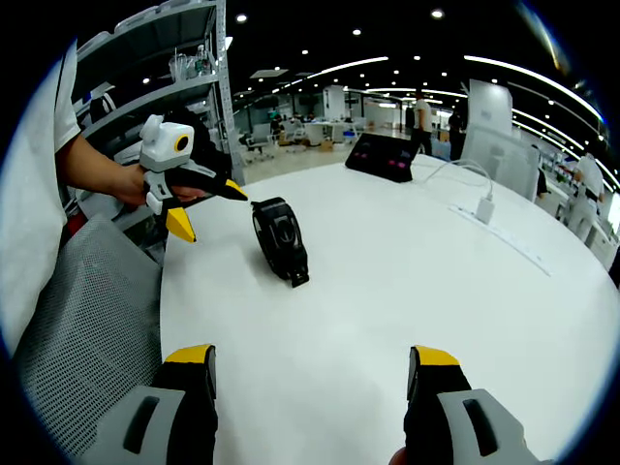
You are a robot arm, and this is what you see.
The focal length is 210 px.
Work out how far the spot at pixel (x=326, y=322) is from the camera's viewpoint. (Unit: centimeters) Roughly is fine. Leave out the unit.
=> 20
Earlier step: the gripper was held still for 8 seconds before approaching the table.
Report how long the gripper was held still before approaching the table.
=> It was held still for 8 seconds.
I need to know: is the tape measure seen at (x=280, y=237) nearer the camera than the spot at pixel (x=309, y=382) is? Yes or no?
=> No
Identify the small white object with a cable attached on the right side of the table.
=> It looks like a white power plug or adapter.
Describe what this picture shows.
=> A wide-angle view of a white table in a large indoor workspace, with a black handheld device lying on it, a dark screen and a white plug farther back, and a person at the left holding a white gripper with yellow tips.
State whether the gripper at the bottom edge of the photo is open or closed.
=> The gripper is open.
